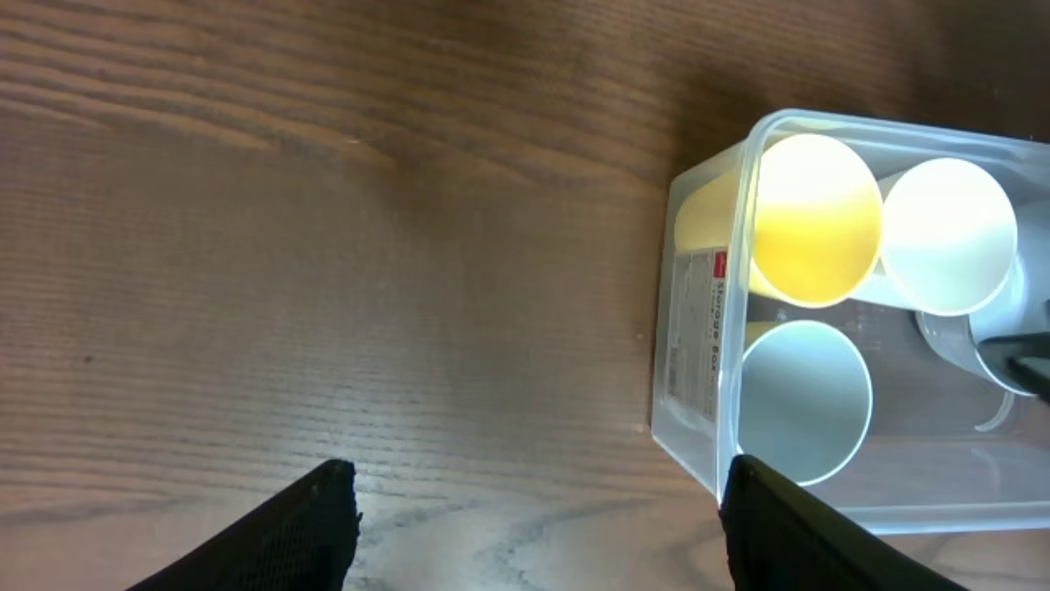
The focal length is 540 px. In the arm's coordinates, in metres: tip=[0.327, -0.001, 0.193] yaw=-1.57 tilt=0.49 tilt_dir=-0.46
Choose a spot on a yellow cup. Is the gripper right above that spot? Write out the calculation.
Yellow cup: pixel (817, 206)
Going straight down, the gripper lands at: (446, 358)
Offset right in the image ≈ 0.169 m
Offset up in the image ≈ 0.080 m
Image right, in the arm's axes = (cos(yaw), sin(yaw)) = (cos(-1.57), sin(-1.57)) = (0.001, -1.000)
Image up, in the arm's axes = (-sin(yaw), cos(yaw)) = (1.000, 0.001)
Move = offset right × image right + offset up × image up = 0.169 × (0.001, -1.000) + 0.080 × (1.000, 0.001) = (0.080, -0.169) m
Target = tip + move = (0.327, -0.001) + (0.080, -0.169) = (0.407, -0.170) m
Length of the move = √(0.080² + (-0.169)²) = 0.187 m
Lined up (within 0.02 m)? 0.187 ≥ 0.02, so no
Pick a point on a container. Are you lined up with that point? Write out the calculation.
Container: pixel (945, 473)
Going straight down, the gripper lands at: (446, 358)
Offset right in the image ≈ 0.354 m
Offset up in the image ≈ -0.089 m
Image right, in the arm's axes = (cos(yaw), sin(yaw)) = (cos(-1.57), sin(-1.57)) = (0.001, -1.000)
Image up, in the arm's axes = (-sin(yaw), cos(yaw)) = (1.000, 0.001)
Move = offset right × image right + offset up × image up = 0.354 × (0.001, -1.000) + (-0.089) × (1.000, 0.001) = (-0.089, -0.354) m
Target = tip + move = (0.327, -0.001) + (-0.089, -0.354) = (0.238, -0.355) m
Length of the move = √((-0.089)² + (-0.354)²) = 0.365 m
Lined up (within 0.02 m)? 0.365 ≥ 0.02, so no
